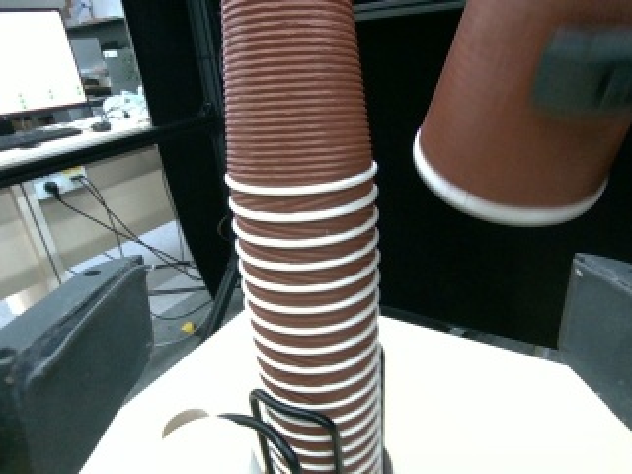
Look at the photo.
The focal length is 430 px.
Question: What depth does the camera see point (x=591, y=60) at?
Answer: 13.4 centimeters.

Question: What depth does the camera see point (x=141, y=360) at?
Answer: 8.8 centimeters.

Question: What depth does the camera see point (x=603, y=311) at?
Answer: 7.9 centimeters.

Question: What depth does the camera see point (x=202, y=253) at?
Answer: 155.0 centimeters.

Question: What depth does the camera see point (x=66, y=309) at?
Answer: 7.0 centimeters.

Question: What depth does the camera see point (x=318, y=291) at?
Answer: 23.8 centimeters.

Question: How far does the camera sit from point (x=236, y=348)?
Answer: 54.0 centimeters.

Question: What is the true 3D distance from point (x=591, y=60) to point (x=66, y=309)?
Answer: 15.9 centimeters.

